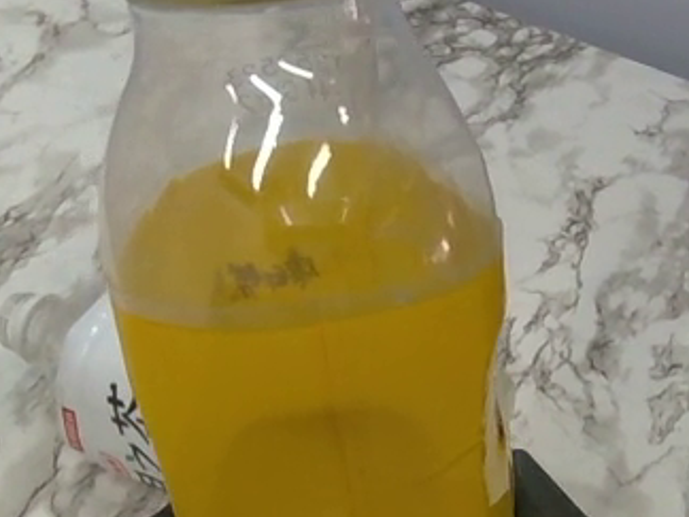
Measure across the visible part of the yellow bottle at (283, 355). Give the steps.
Actual span: about 3.6 cm
Endpoints: (128, 371), (501, 334)
Apparent span = sqrt((501 - 128)^2 + (371 - 334)^2) = 375 px
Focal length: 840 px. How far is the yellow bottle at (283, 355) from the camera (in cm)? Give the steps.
Depth = focal length * actual span / apparent span = 840 * 3.6 / 375 = 8.1 cm
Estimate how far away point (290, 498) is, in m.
0.078
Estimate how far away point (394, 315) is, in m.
0.073
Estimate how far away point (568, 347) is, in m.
0.446
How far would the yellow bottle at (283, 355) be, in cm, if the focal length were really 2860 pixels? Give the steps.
Depth = focal length * actual span / apparent span = 2860 * 3.6 / 375 = 27.5 cm
